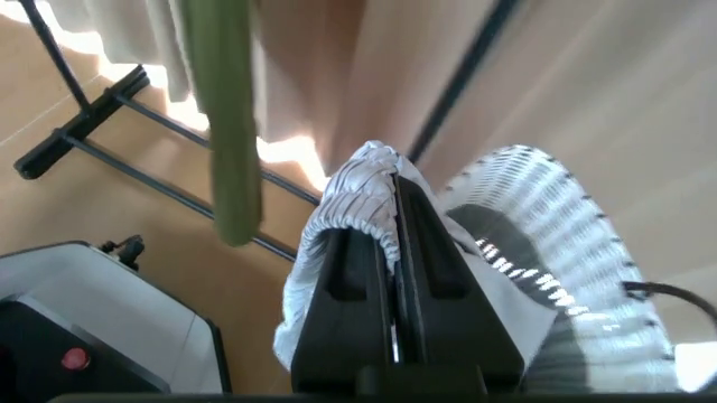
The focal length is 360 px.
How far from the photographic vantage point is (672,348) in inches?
16.56

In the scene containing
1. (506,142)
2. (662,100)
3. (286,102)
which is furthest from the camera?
(286,102)

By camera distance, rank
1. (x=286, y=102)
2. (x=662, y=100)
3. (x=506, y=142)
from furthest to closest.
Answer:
(x=286, y=102) → (x=506, y=142) → (x=662, y=100)

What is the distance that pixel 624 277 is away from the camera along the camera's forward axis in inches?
18.78

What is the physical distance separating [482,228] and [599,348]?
0.259 meters

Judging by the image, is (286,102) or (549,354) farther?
(286,102)

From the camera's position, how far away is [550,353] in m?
0.609

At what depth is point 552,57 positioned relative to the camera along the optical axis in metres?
0.507

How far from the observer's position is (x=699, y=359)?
40.6 centimetres

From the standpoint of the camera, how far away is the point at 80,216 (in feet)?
2.503

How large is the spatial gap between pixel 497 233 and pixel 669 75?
1.111 feet

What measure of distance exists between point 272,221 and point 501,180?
0.497 m

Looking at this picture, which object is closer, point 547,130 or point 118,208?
point 547,130

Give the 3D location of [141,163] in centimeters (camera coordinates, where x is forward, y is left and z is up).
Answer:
(83.4, 49.8, 9.1)

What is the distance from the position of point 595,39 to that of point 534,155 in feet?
0.565

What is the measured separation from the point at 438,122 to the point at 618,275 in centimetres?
32.6

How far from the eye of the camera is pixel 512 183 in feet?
1.982

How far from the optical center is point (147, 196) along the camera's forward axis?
0.806 m

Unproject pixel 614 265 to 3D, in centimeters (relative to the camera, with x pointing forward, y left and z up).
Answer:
(49.0, -35.4, -8.6)

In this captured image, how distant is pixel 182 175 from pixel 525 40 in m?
0.743

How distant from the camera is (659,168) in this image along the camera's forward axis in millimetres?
582

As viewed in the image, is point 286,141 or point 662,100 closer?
point 662,100

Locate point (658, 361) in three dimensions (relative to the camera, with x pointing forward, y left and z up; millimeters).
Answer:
(433, -366, -191)
